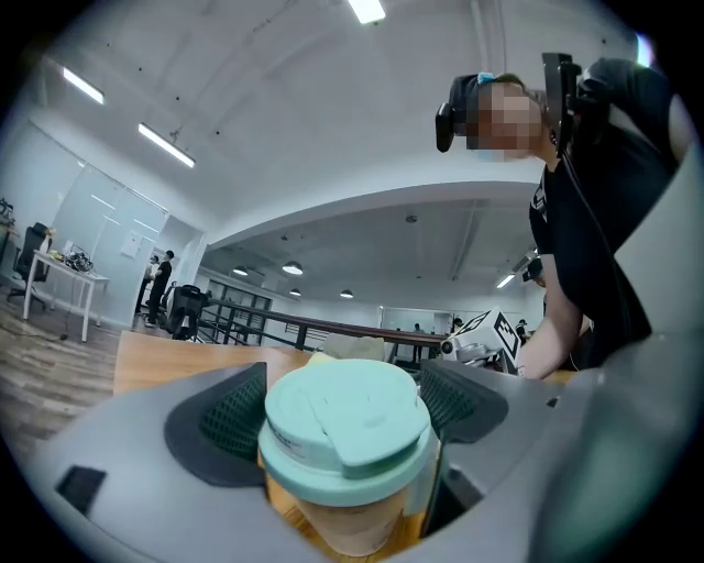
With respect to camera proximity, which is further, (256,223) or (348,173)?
(256,223)

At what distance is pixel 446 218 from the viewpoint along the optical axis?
3095mm

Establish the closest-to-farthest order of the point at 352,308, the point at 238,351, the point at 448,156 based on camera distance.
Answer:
the point at 238,351, the point at 448,156, the point at 352,308

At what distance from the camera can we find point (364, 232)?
402.8cm

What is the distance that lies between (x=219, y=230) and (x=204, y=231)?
15.61 inches

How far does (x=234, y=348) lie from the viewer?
2.437ft

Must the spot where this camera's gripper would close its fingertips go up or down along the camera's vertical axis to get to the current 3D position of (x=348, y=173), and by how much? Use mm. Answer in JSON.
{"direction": "up", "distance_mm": 1281}

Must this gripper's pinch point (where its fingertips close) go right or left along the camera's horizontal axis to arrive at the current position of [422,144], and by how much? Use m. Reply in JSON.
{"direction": "right", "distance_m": 0.765}

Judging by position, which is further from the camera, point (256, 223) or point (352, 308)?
point (352, 308)

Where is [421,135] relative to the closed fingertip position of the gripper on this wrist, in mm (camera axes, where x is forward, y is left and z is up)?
(1309, -803, 1699)

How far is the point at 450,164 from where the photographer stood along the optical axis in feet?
3.836

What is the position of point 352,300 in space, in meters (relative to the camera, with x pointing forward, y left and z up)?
(6.368, -0.114, -0.726)

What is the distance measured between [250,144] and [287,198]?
1751 mm

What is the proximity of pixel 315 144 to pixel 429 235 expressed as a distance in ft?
10.235

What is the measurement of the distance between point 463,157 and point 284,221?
2128 mm

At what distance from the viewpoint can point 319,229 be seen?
4125 mm

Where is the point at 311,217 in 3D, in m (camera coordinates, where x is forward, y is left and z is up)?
(1.883, 0.450, 0.776)

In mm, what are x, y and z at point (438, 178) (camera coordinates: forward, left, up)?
(1175, -750, 876)

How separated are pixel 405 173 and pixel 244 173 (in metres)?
3.489

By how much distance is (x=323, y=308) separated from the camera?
6591 millimetres

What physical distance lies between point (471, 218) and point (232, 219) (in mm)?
4830

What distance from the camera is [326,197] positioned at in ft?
5.503

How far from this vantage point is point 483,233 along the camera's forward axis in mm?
3157

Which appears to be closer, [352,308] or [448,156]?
[448,156]

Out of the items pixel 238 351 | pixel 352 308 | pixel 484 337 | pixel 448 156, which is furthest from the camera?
pixel 352 308

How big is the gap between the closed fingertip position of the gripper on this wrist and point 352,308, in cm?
625.1

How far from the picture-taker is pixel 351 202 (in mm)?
1574
